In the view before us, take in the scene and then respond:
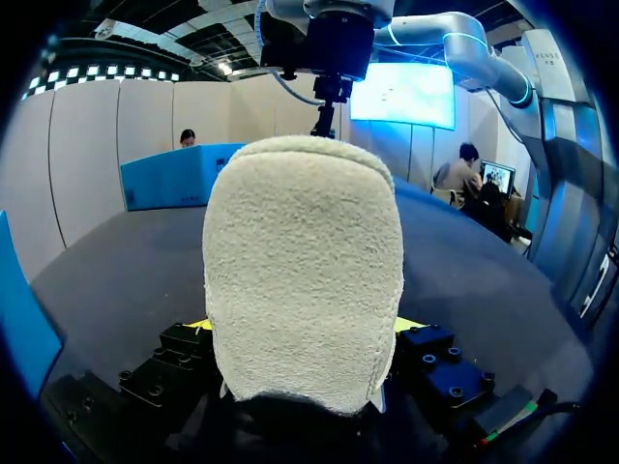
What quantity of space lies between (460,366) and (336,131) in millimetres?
2360

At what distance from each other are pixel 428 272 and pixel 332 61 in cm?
24.4

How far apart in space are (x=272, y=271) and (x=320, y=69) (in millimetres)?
194

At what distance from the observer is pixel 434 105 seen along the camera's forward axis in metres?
1.26

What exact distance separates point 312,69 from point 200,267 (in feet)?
0.79

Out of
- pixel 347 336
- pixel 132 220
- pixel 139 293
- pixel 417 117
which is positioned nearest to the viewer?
pixel 347 336

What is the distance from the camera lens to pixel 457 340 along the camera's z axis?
11.5cm

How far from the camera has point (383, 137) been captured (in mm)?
1920

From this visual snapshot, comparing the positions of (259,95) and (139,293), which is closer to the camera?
(139,293)

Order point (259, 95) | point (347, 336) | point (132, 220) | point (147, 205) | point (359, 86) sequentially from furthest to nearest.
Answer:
point (259, 95)
point (359, 86)
point (147, 205)
point (132, 220)
point (347, 336)

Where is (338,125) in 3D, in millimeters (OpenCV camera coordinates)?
(339, -1242, 2021)

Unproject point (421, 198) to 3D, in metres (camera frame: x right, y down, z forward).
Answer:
(0.329, -0.111, 0.522)

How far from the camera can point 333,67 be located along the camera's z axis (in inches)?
5.55

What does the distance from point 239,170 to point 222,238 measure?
0.02 metres

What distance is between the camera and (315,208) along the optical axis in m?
0.05

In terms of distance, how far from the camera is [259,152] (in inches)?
1.92

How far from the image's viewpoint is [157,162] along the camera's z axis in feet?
1.22

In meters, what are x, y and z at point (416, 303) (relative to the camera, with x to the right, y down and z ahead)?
(0.099, 0.061, 0.161)

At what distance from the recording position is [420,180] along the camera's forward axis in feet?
6.27

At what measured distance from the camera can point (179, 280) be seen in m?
0.18

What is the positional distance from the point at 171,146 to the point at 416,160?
9.251ft

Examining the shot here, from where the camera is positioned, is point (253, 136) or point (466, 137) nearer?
point (466, 137)

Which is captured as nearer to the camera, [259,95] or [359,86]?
[359,86]
